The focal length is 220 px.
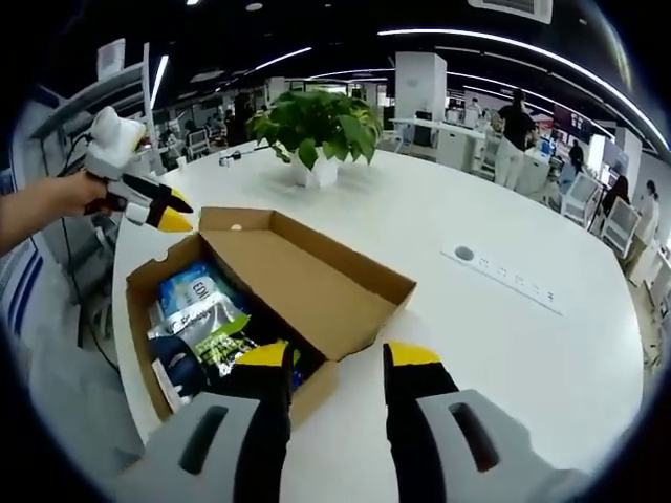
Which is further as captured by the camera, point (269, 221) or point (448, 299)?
point (269, 221)

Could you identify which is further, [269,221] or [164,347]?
[269,221]

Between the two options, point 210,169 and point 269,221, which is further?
point 210,169

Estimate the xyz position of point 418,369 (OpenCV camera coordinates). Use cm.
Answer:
(3.2, 4.7, 7.3)

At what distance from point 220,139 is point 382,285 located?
581.5 centimetres

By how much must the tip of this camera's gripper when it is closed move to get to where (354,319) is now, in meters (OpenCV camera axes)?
(0.007, 0.018, 0.092)

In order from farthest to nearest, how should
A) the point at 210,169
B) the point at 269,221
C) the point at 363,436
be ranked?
the point at 210,169
the point at 269,221
the point at 363,436

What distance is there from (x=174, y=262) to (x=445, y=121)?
5620mm

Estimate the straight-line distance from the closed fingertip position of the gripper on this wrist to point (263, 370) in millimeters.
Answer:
65

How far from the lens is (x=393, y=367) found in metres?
0.076

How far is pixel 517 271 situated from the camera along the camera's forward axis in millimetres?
326

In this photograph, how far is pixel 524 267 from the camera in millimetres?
332

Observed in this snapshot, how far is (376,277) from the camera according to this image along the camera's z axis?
294 mm

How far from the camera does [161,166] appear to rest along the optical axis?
4.628 ft

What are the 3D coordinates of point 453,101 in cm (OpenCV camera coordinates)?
(325.1, -410.3, 451.5)

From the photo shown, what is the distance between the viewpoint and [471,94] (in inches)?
163.46

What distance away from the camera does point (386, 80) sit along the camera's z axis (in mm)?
4666

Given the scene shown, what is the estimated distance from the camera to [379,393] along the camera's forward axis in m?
0.199

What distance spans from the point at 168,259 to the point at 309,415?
296 mm

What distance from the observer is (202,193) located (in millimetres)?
684

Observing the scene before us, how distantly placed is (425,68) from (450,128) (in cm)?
287.8

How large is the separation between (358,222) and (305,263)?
0.191 meters

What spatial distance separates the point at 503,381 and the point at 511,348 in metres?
0.055

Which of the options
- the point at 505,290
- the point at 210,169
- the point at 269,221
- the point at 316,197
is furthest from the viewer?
the point at 210,169

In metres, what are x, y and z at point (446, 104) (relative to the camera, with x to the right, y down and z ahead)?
(2.774, -3.656, 4.230)

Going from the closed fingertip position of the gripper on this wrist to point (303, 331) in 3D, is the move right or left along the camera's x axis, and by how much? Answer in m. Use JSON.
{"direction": "left", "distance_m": 0.039}

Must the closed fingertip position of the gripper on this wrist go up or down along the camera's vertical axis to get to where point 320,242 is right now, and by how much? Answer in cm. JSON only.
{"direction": "up", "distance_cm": 6.4}
